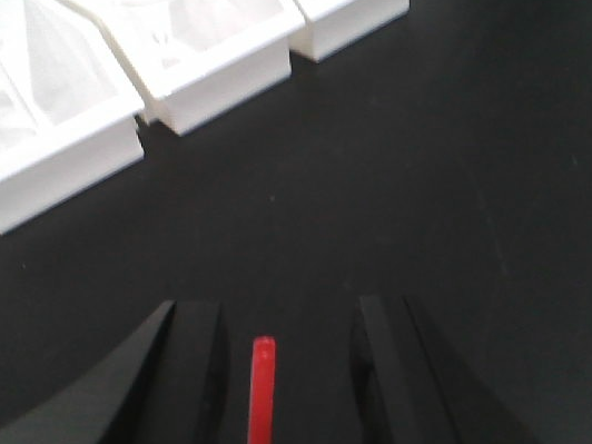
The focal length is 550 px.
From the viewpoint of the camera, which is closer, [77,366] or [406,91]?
[77,366]

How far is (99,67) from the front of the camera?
41.7 cm

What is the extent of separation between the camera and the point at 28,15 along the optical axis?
1.705 feet

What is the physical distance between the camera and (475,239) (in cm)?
32.7

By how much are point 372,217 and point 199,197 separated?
5.24 inches

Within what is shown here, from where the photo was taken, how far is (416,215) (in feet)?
1.150

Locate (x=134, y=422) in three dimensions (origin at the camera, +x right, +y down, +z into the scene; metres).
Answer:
(-0.023, 0.028, 0.078)

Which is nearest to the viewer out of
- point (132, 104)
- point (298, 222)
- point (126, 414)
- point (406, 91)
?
point (126, 414)

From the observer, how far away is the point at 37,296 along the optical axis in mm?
367

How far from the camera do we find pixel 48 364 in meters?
0.323

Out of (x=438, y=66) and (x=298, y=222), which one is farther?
(x=438, y=66)

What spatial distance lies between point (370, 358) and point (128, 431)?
0.040 meters

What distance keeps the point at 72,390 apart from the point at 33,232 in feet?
1.245

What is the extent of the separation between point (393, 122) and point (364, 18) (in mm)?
163

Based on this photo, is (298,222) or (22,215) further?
(22,215)

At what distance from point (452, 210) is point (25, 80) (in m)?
0.422

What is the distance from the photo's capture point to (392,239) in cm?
34.0

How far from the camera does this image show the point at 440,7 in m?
0.561

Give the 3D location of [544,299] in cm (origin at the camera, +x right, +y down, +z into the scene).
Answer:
(12.8, 4.0, 28.9)

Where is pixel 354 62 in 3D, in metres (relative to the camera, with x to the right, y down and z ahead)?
(0.055, -0.151, 0.513)

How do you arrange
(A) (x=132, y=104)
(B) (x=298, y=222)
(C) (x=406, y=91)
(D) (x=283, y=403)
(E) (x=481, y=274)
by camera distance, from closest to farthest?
(D) (x=283, y=403)
(E) (x=481, y=274)
(B) (x=298, y=222)
(A) (x=132, y=104)
(C) (x=406, y=91)

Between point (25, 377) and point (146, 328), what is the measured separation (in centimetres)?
26.5

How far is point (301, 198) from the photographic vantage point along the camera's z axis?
0.385m
